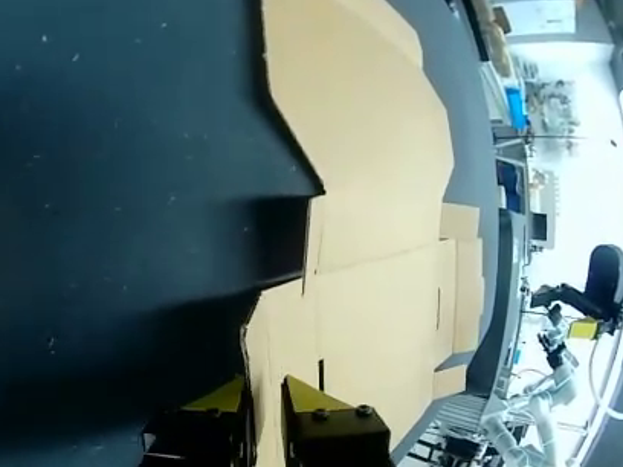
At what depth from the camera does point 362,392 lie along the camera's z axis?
7.69 inches

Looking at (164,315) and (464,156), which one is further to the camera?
(464,156)

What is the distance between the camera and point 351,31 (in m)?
0.19

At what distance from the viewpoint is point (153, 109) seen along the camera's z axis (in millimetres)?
95

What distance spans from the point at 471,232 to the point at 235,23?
28.9cm

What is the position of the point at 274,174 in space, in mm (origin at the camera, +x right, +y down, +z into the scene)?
(-16, -26, 138)

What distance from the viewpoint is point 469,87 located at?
0.49m

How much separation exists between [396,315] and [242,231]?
0.487 ft

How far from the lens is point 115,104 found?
0.09m

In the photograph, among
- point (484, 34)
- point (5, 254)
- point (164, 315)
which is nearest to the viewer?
point (5, 254)

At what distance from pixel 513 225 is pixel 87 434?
4.244ft

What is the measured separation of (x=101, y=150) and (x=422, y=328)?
0.27 metres

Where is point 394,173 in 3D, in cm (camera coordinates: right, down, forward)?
(6.0, -4.4, 22.4)

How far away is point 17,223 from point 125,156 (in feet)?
0.13

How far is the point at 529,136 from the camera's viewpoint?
11.081 feet

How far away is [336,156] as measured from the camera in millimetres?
171

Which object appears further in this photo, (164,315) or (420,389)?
(420,389)

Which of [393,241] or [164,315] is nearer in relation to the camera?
[164,315]

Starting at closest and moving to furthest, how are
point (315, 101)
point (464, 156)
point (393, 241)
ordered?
1. point (315, 101)
2. point (393, 241)
3. point (464, 156)

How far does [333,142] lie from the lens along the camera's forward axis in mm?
169

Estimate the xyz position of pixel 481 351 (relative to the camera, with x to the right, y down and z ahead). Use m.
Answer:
(0.693, 0.442, 1.091)

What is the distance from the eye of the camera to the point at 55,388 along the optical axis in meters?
0.07
